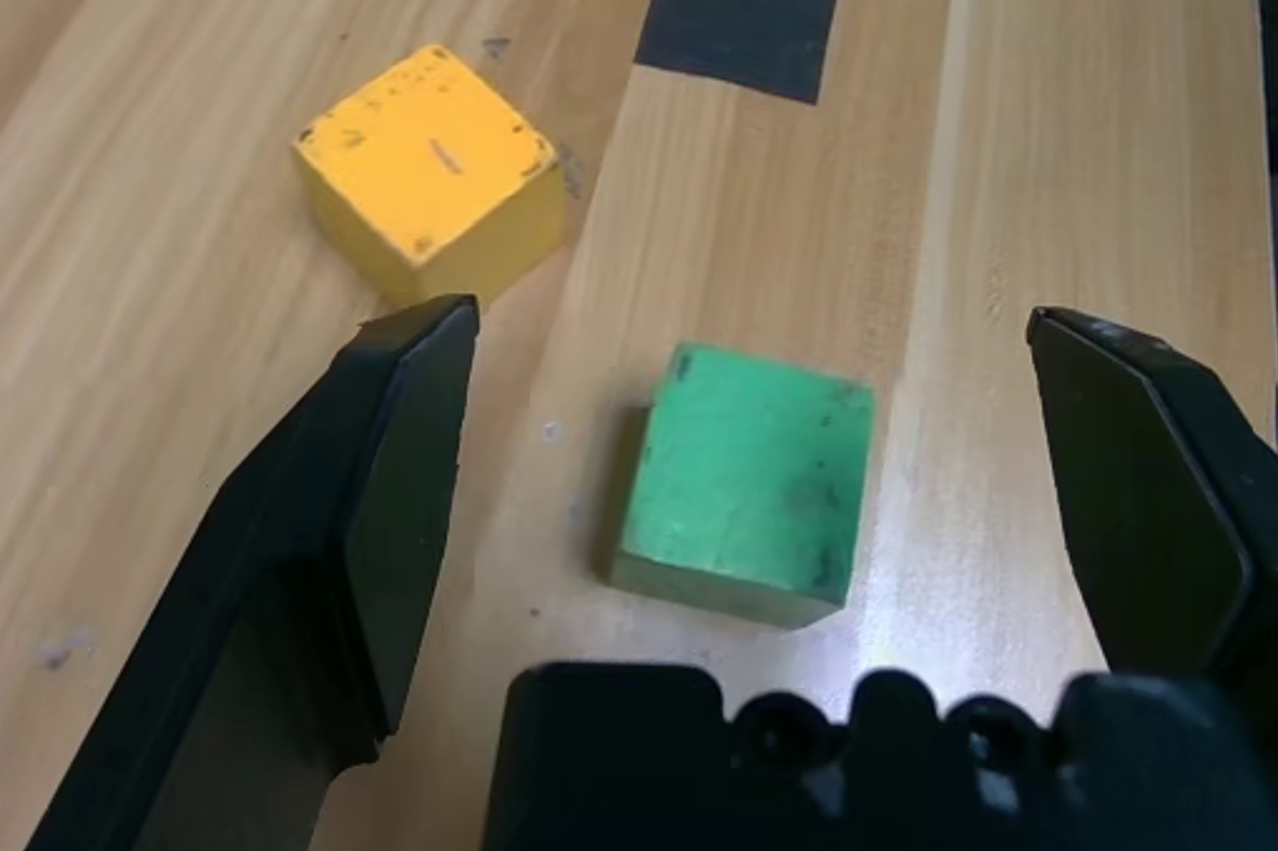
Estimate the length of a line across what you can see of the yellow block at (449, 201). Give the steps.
Actual size ≈ 5.2 cm
Edges: (358, 90), (515, 282)
Size in pixels = √((515 - 358)² + (282 - 90)²) = 248 px
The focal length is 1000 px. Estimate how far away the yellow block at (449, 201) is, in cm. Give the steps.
Distance = focal length · actual size / size in pixels = 1000 · 5.2 / 248 = 21.0 cm
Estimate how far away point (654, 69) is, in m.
0.255
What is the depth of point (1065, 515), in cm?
11.1
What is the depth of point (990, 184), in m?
0.249
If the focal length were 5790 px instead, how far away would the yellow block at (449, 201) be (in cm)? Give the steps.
Distance = focal length · actual size / size in pixels = 5790 · 5.2 / 248 = 121.4 cm
